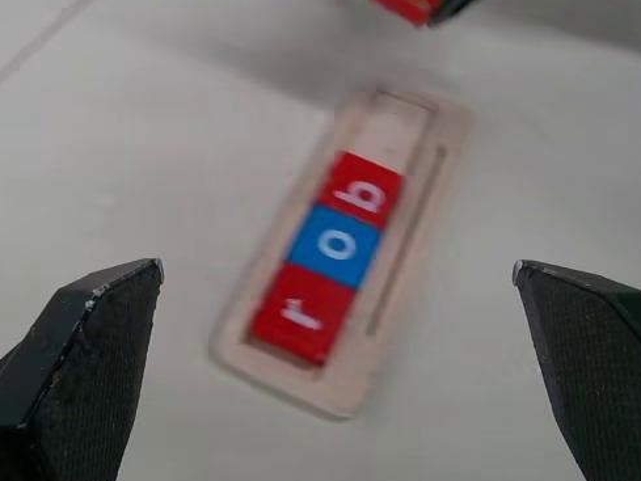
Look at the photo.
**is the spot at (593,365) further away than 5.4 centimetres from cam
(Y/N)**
Y

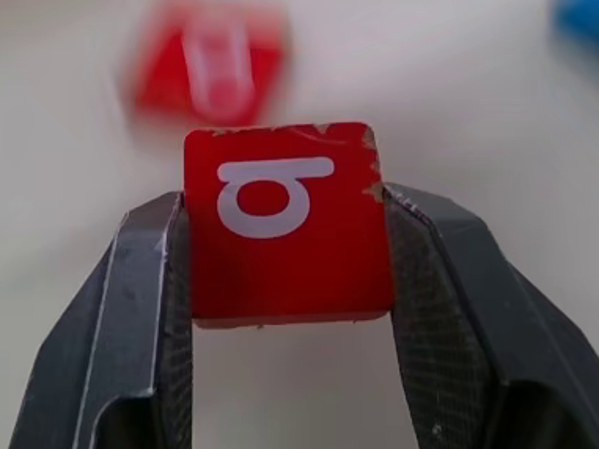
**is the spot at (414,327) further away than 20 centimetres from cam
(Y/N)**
N

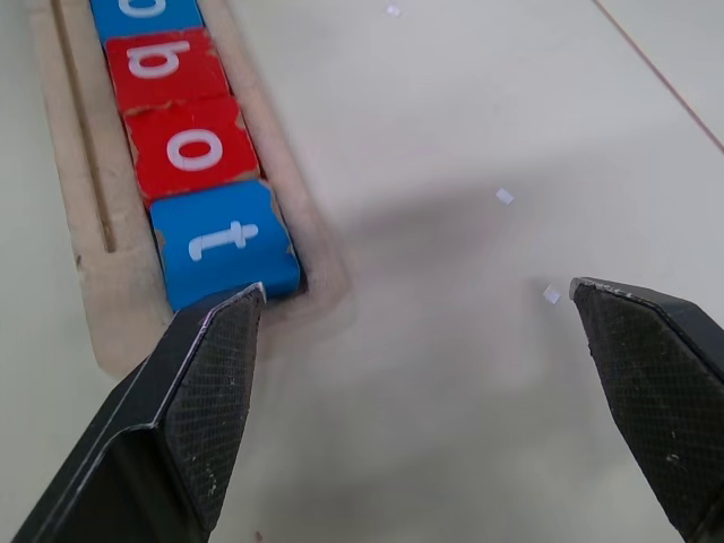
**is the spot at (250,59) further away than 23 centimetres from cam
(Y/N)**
N

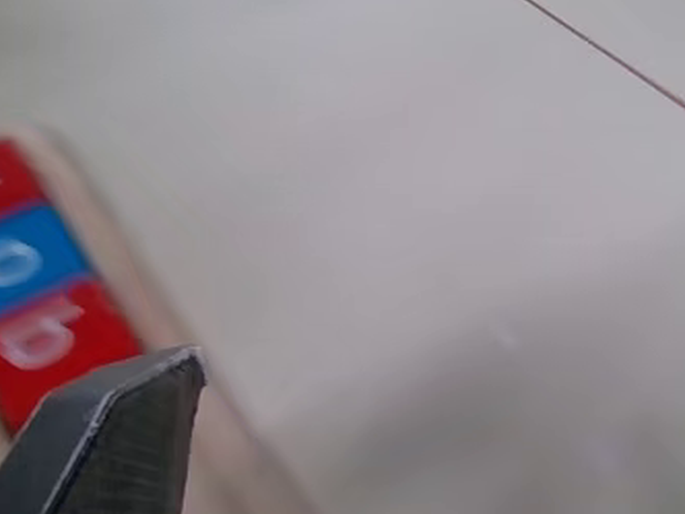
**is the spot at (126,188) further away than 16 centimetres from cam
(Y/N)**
Y

